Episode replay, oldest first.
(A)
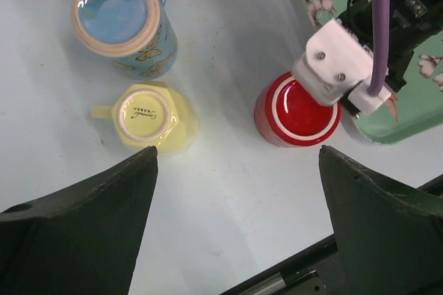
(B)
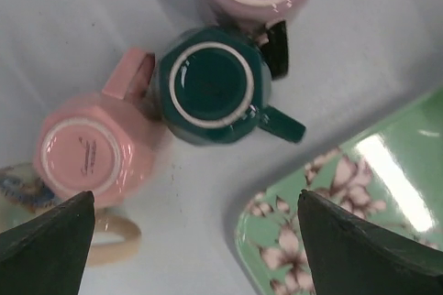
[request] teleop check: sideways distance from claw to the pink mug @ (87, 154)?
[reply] left by 6.4 cm
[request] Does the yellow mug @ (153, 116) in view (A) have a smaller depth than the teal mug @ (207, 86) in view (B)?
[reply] nope
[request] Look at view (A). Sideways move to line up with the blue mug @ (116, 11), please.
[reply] left by 11.4 cm
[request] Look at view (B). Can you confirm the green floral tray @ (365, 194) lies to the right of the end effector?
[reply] yep
